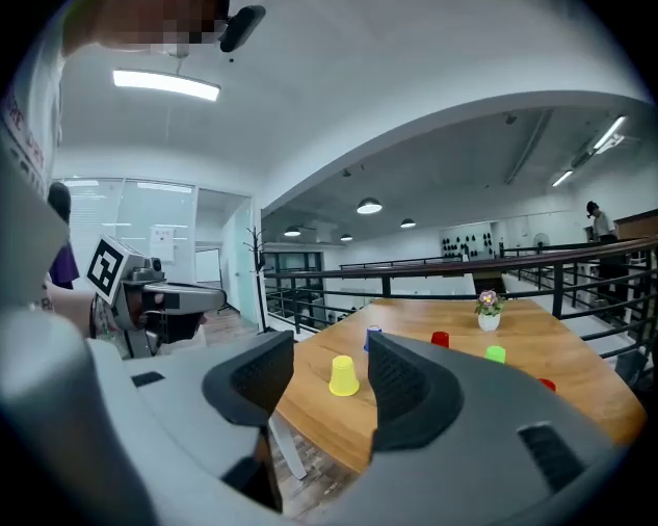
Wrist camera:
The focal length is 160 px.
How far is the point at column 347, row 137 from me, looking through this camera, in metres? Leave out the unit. 1.35
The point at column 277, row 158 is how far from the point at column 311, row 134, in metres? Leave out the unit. 0.90
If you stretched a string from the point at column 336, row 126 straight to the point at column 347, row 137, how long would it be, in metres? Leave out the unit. 0.30
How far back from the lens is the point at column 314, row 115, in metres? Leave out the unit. 1.67
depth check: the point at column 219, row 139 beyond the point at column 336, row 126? yes
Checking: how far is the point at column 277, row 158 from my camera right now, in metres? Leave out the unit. 2.34
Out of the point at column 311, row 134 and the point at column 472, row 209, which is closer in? point at column 311, row 134
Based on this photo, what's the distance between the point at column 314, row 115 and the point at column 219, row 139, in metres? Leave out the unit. 1.65
